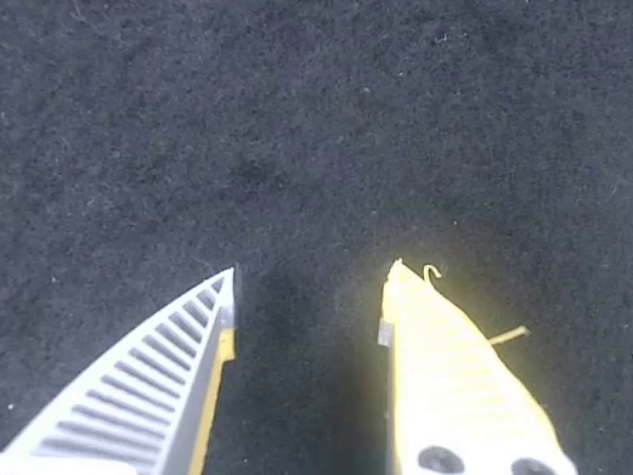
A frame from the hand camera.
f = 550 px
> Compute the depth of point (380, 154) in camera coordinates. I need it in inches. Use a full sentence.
The camera is separated from point (380, 154) by 5.8 in.
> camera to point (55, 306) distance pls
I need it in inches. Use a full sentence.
Looking through the camera, point (55, 306) is about 5.1 in away.
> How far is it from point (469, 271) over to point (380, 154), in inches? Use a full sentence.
The vector from point (469, 271) to point (380, 154) has a length of 1.6 in.
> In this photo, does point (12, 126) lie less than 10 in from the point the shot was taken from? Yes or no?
Yes.
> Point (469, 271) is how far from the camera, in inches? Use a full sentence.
Relative to the camera, point (469, 271) sits at a depth of 6.0 in.
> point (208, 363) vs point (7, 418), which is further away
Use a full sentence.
In this photo, of point (208, 363) and point (7, 418), the more distant one is point (7, 418).
